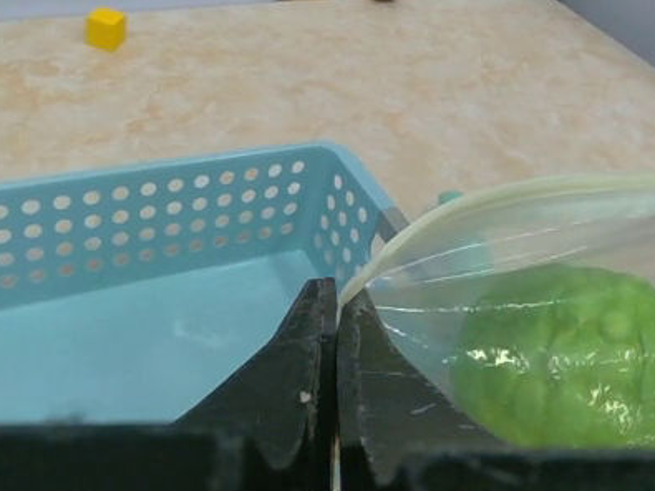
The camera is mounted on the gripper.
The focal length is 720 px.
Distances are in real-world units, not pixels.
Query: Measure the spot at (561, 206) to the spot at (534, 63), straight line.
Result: 601 millimetres
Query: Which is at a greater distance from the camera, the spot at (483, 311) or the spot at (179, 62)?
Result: the spot at (179, 62)
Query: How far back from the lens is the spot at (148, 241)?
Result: 393 millimetres
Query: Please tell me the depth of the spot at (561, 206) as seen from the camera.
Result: 197 millimetres
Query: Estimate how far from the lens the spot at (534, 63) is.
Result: 749 millimetres
